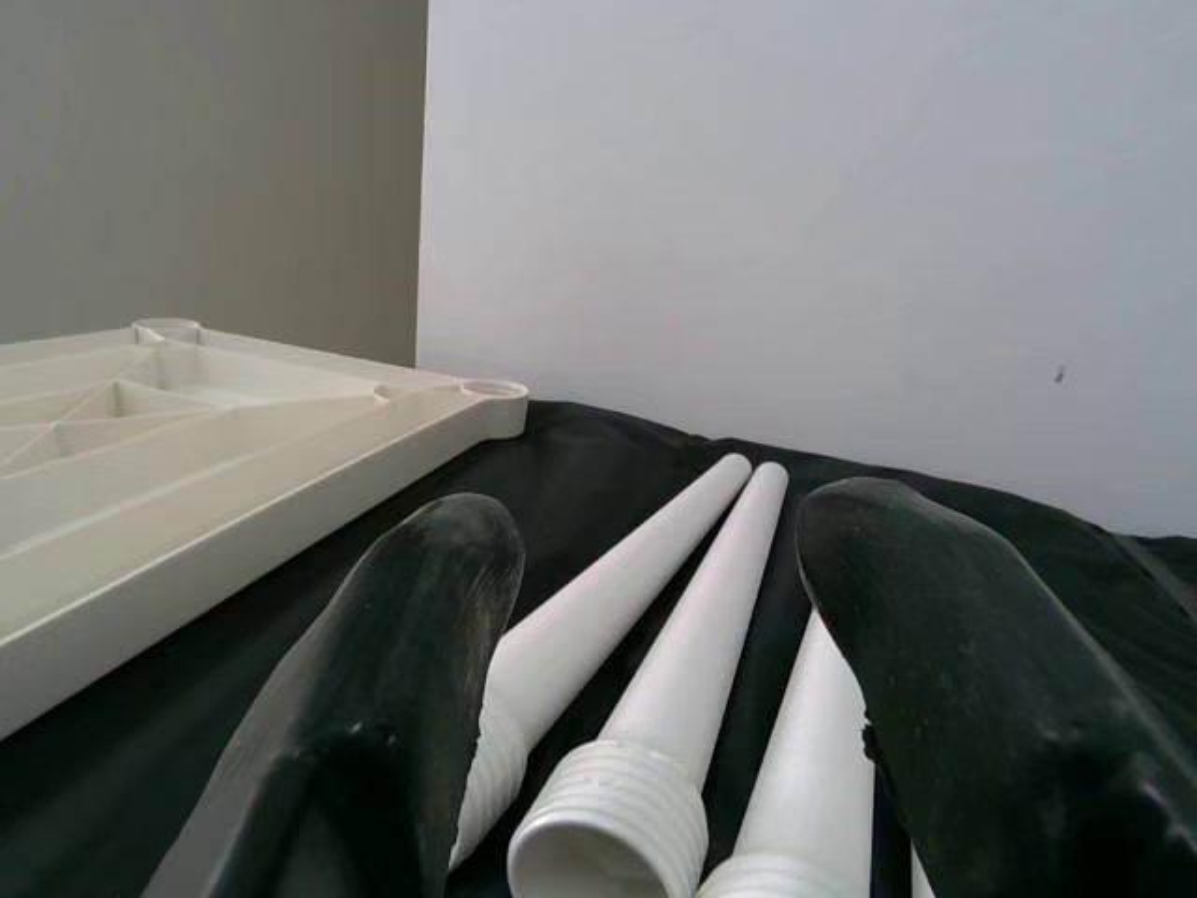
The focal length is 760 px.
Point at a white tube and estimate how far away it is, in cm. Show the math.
Position in the image: (554, 650)
Opposite edges: (532, 614), (600, 664)
Apparent span = sqrt((600 - 532)**2 + (664 - 614)**2) = 84 px
True span ~ 3.3 cm
Distance from the camera = focal length * true span / apparent span = 760 * 3.3 / 84 = 29.9 cm
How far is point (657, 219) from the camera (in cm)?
63.6
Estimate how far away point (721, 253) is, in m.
0.625
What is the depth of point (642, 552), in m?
0.379
